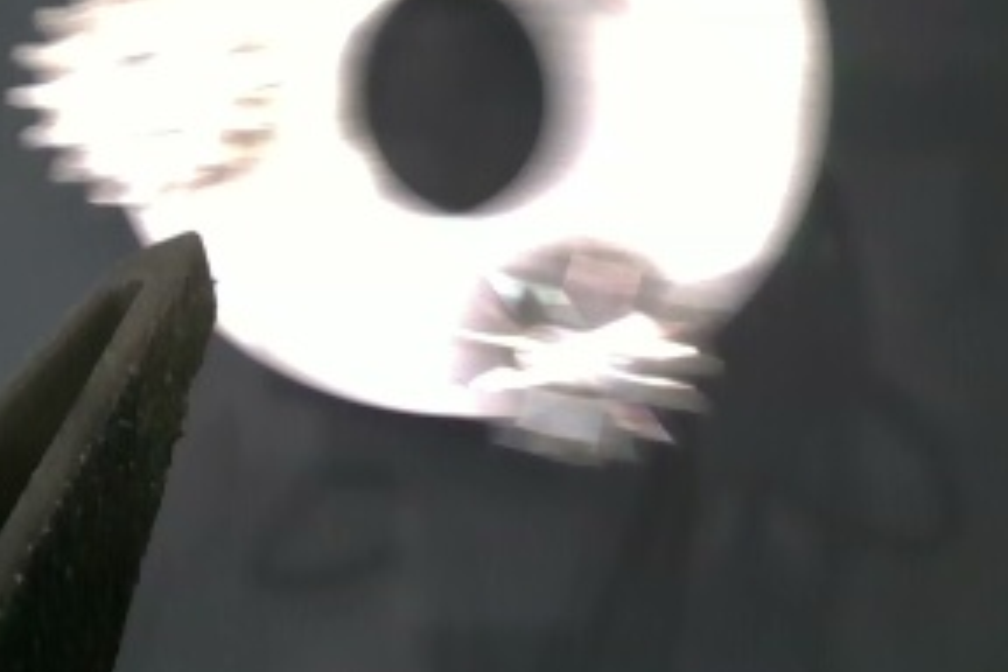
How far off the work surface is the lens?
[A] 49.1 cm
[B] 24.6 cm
B

